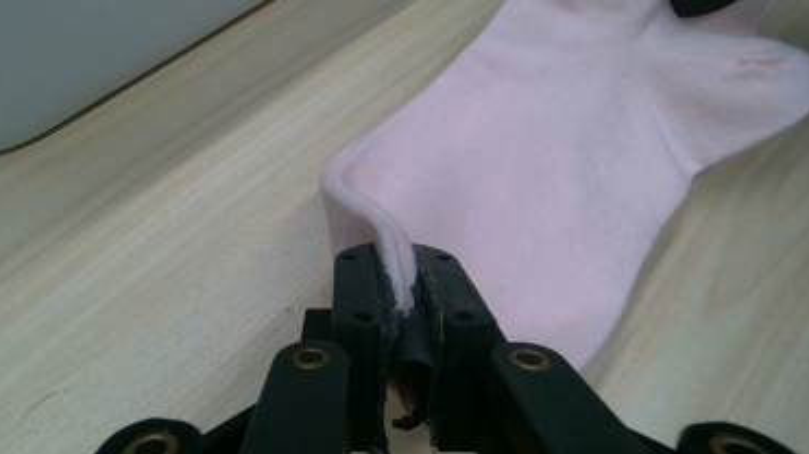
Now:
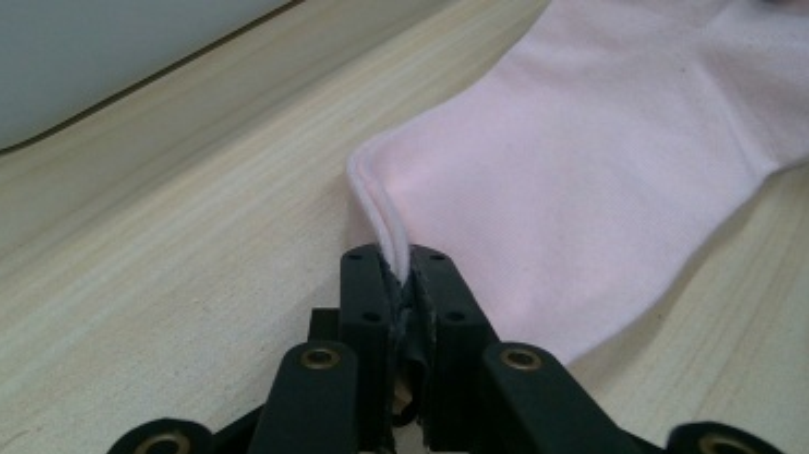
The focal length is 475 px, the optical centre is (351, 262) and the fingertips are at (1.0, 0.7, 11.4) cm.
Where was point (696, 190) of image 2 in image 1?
[641, 193]
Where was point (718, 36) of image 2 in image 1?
[646, 49]
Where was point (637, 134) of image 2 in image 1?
[588, 136]
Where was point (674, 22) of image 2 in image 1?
[612, 31]
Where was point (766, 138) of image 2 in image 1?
[690, 142]
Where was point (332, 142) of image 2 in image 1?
[309, 137]
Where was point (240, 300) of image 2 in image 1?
[230, 279]
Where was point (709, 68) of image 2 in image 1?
[644, 76]
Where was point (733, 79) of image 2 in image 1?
[661, 88]
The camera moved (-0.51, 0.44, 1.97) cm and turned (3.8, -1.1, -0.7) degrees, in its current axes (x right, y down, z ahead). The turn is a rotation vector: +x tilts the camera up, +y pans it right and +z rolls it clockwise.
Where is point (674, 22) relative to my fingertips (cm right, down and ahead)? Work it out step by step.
Match in image 1: (612, 31)
Lens distortion: small
Without the rotation = (612, 31) rotated by (-3.8, 1.1, 0.7) degrees = (619, 70)
Disparity in x = 619 - 674 = -55 px
Pixels from centre = 619 - 351 = 268 px
Depth = (focal length * move right - pixels from centre * move ahead) / disparity = (475 * (-0.51) - 268 * 1.97) / (-55) = (-242.25 - 527.96) / (-55) = -770.21 / (-55) = 14.0 cm
Right of the camera ~ 9.7 cm
Down from the camera ~ -7.1 cm
Offset = (right, down, depth) - fingertips = (9.7, -7.1, 14.0) - (1.0, 0.7, 11.4) = (8.7, -7.8, 2.6) cm
Between the fingers? no
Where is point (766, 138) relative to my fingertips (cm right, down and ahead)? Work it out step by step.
Match in image 1: (690, 142)
Lens distortion: small
Without the rotation = (690, 142) rotated by (-3.8, 1.1, 0.7) degrees = (700, 178)
Disparity in x = 700 - 766 = -66 px
Pixels from centre = 700 - 351 = 349 px
Depth = (focal length * move right - pixels from centre * move ahead) / disparity = (475 * (-0.51) - 349 * 1.97) / (-66) = (-242.25 - 687.53) / (-66) = -929.78 / (-66) = 14.1 cm
Right of the camera ~ 12.5 cm
Down from the camera ~ -3.7 cm
Offset = (right, down, depth) - fingertips = (12.5, -3.7, 14.1) - (1.0, 0.7, 11.4) = (11.5, -4.4, 2.7) cm
Between the fingers? no
